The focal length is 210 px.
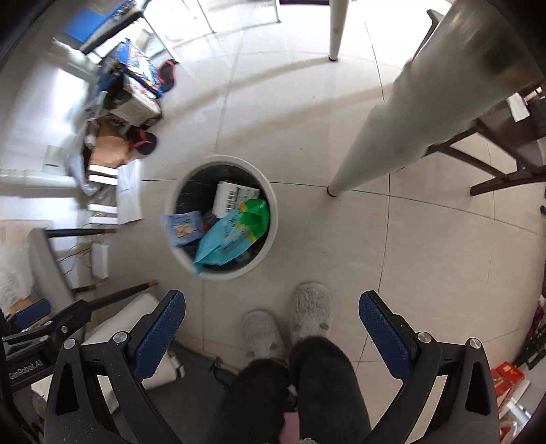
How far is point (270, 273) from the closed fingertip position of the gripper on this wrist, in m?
0.535

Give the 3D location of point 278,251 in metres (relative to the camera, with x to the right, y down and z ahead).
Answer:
(0.024, 0.061, 0.651)

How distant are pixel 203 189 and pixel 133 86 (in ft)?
1.797

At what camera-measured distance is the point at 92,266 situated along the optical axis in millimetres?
750

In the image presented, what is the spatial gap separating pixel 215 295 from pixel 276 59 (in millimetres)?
939

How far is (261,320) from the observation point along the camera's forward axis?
616 mm

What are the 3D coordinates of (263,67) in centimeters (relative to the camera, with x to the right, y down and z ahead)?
(-3.2, -65.6, 65.0)

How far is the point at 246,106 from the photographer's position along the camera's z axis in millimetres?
661

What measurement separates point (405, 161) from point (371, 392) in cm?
88.1

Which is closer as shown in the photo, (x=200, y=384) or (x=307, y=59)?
(x=200, y=384)

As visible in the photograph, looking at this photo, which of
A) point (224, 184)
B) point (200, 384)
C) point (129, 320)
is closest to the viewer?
point (224, 184)

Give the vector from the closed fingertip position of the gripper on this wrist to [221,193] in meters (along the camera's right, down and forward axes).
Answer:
(-0.103, -0.116, 0.296)

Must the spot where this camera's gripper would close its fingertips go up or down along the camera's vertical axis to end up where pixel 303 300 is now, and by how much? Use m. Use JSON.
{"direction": "down", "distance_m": 0.158}

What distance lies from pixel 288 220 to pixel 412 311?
21.64 inches

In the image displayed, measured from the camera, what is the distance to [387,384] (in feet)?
1.933

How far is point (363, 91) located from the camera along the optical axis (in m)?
0.595

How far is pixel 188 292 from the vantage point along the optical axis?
0.702 metres

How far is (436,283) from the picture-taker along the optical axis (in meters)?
0.565

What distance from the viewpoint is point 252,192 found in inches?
16.76

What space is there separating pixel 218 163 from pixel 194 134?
40.3cm

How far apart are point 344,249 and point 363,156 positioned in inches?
16.52

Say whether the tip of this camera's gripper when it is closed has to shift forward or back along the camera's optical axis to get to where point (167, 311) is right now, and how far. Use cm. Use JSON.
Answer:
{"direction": "back", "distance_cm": 3.8}

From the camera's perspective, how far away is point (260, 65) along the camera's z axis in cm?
65.2

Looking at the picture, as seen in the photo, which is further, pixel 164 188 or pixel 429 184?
pixel 164 188

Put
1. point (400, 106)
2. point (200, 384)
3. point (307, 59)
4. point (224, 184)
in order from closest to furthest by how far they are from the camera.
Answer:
point (400, 106) < point (224, 184) < point (200, 384) < point (307, 59)

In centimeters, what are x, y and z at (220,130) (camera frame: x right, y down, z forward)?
(-18.1, -36.2, 67.7)

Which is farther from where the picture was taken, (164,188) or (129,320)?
(164,188)
